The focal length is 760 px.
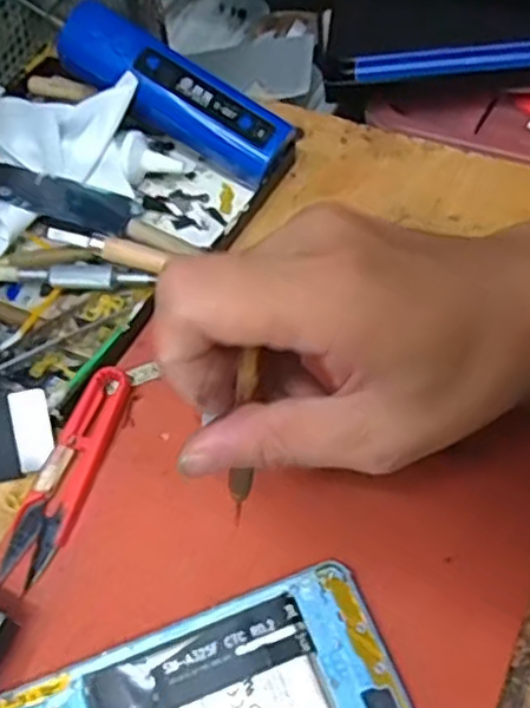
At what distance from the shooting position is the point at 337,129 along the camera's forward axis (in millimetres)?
439

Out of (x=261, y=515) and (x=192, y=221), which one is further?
(x=192, y=221)

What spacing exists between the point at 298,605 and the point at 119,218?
0.714 feet

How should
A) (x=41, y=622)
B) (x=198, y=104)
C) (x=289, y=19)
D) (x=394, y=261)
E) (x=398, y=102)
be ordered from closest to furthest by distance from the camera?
(x=394, y=261) → (x=41, y=622) → (x=198, y=104) → (x=398, y=102) → (x=289, y=19)

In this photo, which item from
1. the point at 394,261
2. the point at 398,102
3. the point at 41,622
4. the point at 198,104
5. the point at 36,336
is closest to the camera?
the point at 394,261

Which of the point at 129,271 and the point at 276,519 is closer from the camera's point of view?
the point at 276,519

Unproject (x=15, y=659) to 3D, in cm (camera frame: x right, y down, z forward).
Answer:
(-9.5, 11.7, 28.4)

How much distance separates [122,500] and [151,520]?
1.6 centimetres

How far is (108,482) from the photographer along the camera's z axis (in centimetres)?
32.1

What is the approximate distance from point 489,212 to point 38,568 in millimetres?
281

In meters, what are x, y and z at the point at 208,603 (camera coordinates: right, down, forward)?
(-0.022, 0.098, 0.294)

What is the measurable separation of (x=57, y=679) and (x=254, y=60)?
0.476m

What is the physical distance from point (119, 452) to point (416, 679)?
5.90 inches

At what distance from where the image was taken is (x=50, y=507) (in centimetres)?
31.4

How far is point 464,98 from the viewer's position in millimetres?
493

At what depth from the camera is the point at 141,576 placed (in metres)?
0.301

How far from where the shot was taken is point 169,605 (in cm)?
29.3

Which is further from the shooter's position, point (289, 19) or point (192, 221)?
point (289, 19)

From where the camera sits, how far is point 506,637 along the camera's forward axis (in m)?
0.285

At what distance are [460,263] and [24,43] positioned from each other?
0.348m

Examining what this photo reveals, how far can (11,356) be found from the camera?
34.2 cm

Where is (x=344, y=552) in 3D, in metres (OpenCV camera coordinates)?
(0.031, 0.079, 0.299)

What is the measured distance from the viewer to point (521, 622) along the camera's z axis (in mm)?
287
